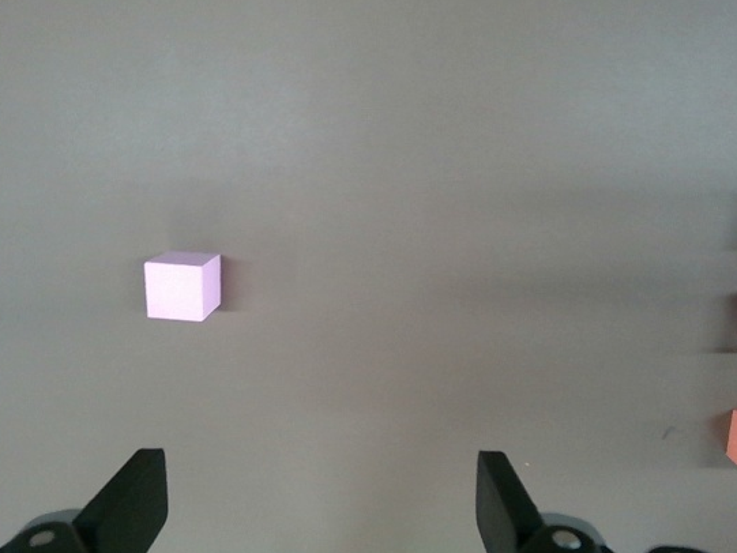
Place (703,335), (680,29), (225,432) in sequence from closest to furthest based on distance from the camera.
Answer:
(680,29) → (703,335) → (225,432)

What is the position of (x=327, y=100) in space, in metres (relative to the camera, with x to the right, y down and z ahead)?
(-0.043, -0.182, 0.546)

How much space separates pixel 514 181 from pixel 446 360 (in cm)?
21.1

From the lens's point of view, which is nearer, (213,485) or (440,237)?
(440,237)

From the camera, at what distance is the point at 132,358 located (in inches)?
24.76

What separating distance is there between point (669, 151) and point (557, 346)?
23.2cm

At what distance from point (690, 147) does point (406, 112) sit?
0.29 m

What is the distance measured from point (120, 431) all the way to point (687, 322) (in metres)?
0.68

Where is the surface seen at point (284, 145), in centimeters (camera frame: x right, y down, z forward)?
(-9.0, -13.9, 56.0)

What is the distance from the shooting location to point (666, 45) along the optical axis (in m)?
0.52

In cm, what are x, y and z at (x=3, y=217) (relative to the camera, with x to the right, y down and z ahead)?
(-42.2, -6.9, 59.5)

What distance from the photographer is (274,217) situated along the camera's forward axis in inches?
22.77

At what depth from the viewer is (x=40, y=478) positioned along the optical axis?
67.7 cm

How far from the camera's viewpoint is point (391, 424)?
0.63 m

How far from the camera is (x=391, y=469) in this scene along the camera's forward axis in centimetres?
64.5

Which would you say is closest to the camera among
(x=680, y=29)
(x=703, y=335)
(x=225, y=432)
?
(x=680, y=29)

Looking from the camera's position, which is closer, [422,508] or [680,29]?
[680,29]

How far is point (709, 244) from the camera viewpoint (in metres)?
0.56

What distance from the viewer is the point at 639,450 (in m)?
0.62

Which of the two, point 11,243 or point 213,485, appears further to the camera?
point 213,485

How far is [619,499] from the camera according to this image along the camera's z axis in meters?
0.64

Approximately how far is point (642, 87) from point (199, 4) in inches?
17.75

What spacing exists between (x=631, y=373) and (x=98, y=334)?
62.3 centimetres
